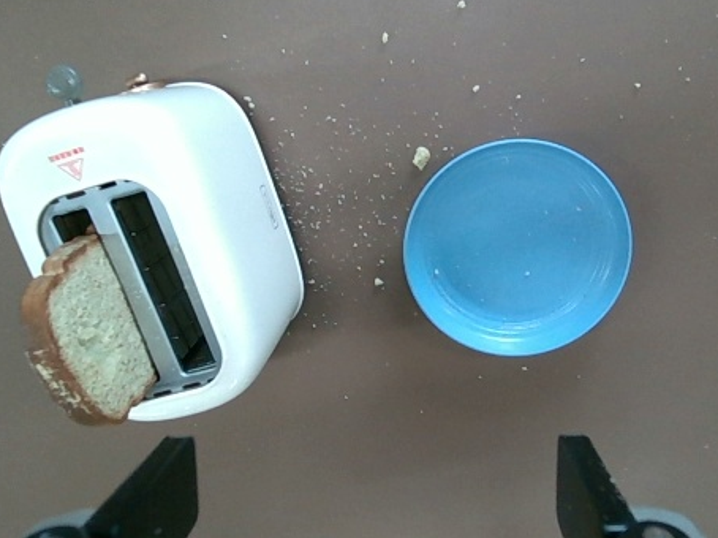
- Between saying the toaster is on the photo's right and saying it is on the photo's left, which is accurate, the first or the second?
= the second
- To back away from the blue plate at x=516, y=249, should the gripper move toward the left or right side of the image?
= left
